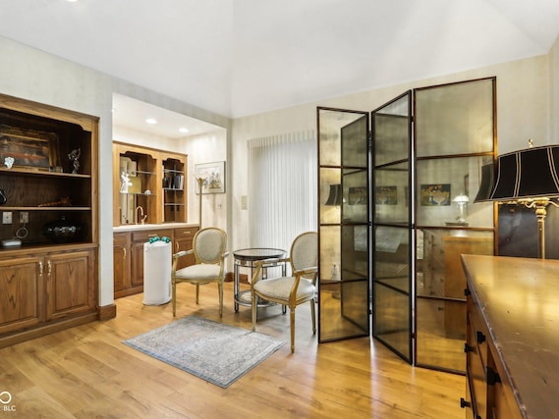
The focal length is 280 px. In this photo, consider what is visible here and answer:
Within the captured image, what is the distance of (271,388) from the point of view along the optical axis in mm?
1971

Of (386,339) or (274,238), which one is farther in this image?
(274,238)

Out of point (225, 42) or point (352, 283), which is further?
point (225, 42)

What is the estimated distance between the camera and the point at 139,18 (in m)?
2.74

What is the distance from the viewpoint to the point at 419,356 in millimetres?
2238

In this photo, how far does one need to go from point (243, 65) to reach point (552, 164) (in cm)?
328

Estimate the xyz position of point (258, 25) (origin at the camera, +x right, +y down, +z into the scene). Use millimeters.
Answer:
(-216, -1952, 2997)

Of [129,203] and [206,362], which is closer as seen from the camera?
[206,362]

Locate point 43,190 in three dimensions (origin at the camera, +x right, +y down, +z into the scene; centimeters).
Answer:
(-270, -21, 330)

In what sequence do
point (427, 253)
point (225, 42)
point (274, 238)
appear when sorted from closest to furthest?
point (427, 253), point (225, 42), point (274, 238)

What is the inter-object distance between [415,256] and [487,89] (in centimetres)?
134

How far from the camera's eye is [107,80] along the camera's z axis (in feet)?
10.6

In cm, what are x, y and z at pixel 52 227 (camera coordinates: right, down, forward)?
(-245, 19, 311)

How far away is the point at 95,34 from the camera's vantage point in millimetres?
2776

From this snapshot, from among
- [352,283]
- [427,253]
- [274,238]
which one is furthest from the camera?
[274,238]

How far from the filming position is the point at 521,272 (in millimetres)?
1173

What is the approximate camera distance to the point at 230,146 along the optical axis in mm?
4724

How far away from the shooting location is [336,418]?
5.49ft

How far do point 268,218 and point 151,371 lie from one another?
2.56 metres

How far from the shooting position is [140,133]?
15.6ft

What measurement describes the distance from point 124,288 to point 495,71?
5108 mm

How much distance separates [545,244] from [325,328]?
191 cm

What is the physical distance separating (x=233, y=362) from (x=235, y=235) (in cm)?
258
